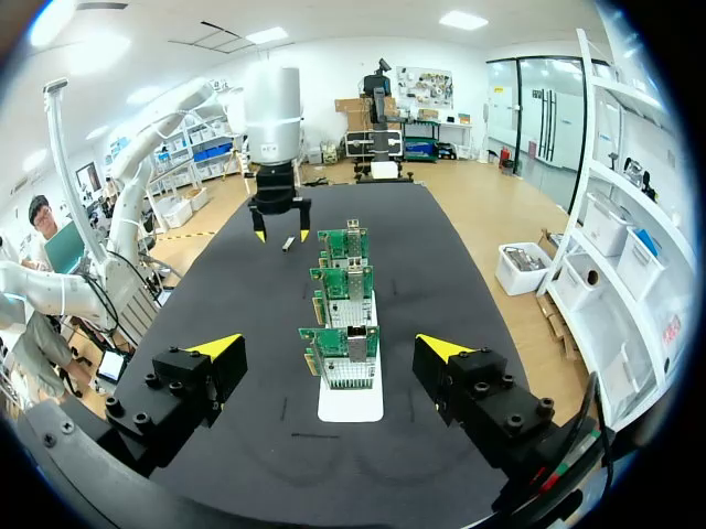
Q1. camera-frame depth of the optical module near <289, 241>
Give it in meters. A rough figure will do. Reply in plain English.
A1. The camera sees the optical module near <289, 241> at a depth of 0.55 m.

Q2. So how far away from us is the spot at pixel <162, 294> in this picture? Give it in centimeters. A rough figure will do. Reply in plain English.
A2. The spot at pixel <162, 294> is at a depth of 103 cm.

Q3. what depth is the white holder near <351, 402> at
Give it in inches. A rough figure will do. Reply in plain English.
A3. The white holder near <351, 402> lies at roughly 10 in from the camera.

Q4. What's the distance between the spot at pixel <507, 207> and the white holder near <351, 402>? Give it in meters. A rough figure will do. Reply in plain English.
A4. The distance separating the spot at pixel <507, 207> and the white holder near <351, 402> is roughly 2.83 m.

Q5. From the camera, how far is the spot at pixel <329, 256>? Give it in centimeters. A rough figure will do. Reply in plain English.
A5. From where the picture was taken, the spot at pixel <329, 256> is about 32 cm away.

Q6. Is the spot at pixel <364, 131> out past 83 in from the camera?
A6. Yes.

